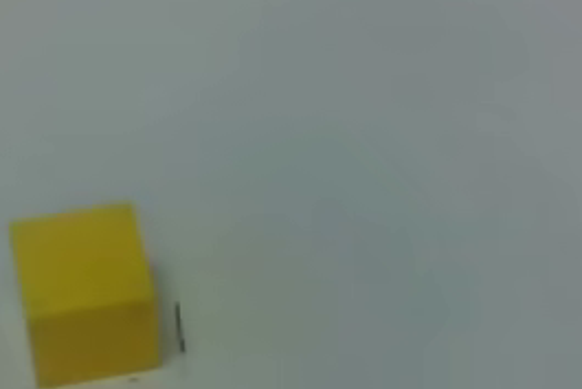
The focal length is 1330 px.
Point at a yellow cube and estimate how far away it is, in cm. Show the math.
Location: (82, 264)
Edges: (73, 211), (103, 376)
Apparent size = sqrt((103 - 73)^2 + (376 - 211)^2) = 168 px
True size: about 5.4 cm
Depth = focal length * true size / apparent size = 1330 * 5.4 / 168 = 42.8 cm
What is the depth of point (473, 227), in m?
0.482
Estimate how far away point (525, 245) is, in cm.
47.7
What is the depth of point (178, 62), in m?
0.534
